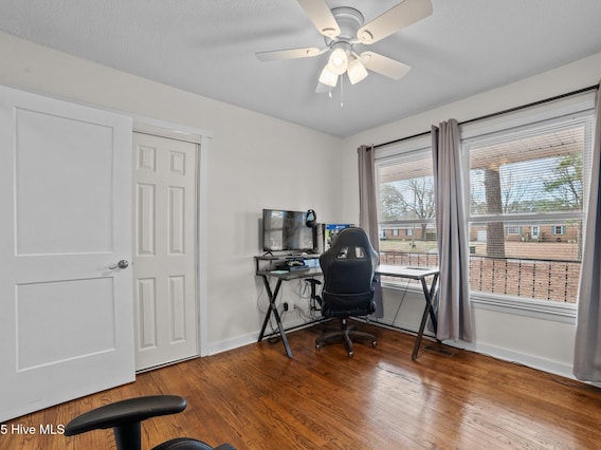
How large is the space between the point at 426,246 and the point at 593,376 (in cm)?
165

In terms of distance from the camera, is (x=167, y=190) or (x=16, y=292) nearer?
(x=16, y=292)

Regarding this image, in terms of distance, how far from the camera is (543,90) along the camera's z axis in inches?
97.4

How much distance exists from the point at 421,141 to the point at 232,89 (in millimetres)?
2068

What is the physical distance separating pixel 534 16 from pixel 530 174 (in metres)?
1.31

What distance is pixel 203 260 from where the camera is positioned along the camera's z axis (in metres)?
2.84

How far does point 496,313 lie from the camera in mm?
2728

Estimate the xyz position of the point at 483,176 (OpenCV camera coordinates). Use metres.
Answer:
(1.78, -0.47, 2.89)

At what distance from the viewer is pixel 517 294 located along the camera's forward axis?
269 cm

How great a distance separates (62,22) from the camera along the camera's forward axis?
190 cm

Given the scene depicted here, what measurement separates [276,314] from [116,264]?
143 centimetres

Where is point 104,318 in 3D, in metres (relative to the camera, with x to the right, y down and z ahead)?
(-1.44, 0.69, 2.24)

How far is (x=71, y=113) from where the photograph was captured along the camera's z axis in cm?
214

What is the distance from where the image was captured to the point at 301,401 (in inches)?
80.7

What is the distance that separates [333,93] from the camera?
2.86m

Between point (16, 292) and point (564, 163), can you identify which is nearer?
point (16, 292)

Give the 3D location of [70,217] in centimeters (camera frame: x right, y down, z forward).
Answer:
(-160, -6, 213)

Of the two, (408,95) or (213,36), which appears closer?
(213,36)

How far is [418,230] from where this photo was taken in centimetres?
345

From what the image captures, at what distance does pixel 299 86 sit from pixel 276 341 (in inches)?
100.0

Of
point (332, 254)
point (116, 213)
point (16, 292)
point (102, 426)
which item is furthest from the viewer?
point (332, 254)

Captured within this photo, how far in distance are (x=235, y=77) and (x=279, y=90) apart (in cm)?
42

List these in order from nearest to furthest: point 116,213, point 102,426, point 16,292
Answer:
point 102,426 < point 16,292 < point 116,213
